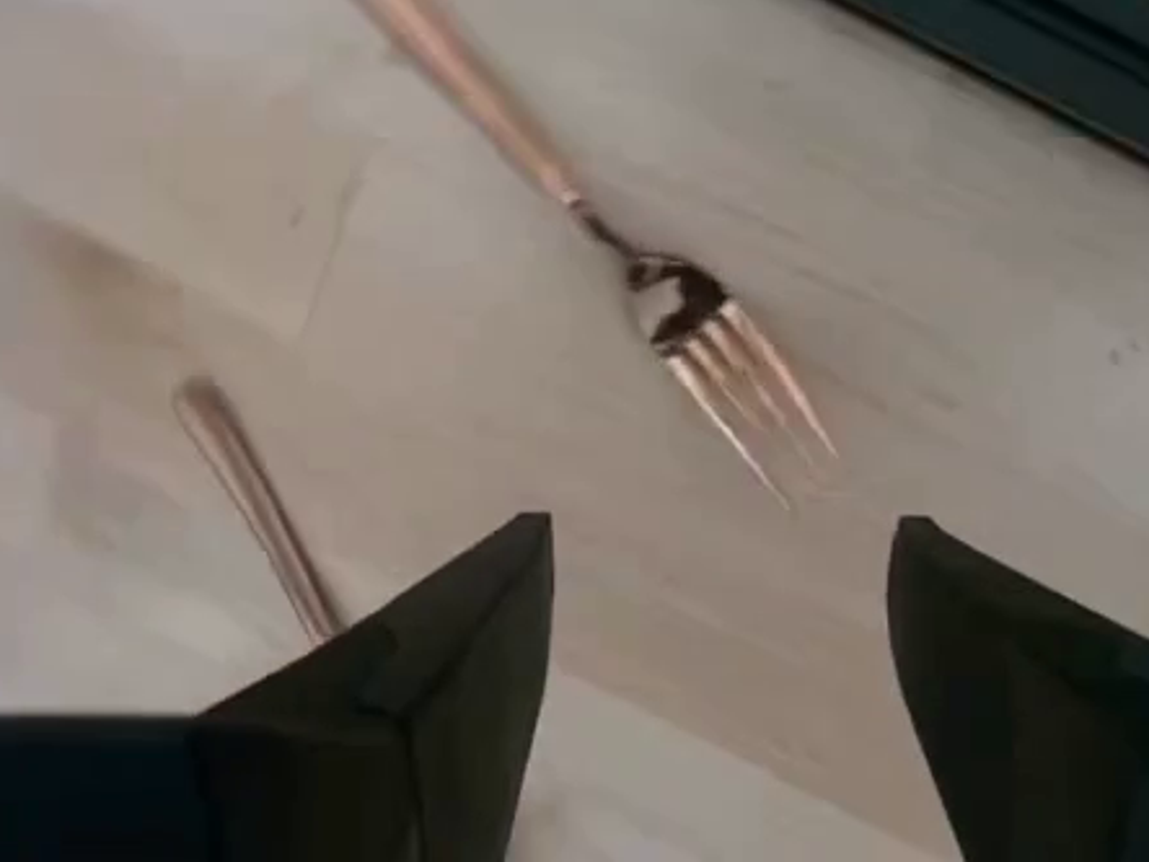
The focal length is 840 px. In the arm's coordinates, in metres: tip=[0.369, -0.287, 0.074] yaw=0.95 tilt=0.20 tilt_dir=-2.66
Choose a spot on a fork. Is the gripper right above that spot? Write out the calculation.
Fork: at (718, 353)
Spot straight below the gripper: (753, 394)
Error right in the picture: about -0.008 m
Error up in the picture: about 0.009 m
Picture right, in the arm's axes = (cos(yaw), sin(yaw)) = (cos(0.95), sin(0.95)) = (0.582, 0.813)
Picture up, in the arm's axes = (-sin(yaw), cos(yaw)) = (-0.813, 0.582)
Move = error right * picture right + error up * picture up = -0.008 * (0.582, 0.813) + 0.009 * (-0.813, 0.582) = (-0.012, -0.001) m
New position = tip + move = (0.369, -0.287) + (-0.012, -0.001) = (0.357, -0.288) m
Distance to move = sqrt((-0.012)^2 + (-0.001)^2) = 0.012 m
Lined up (within 0.02 m)? 0.012 < 0.02, so yes
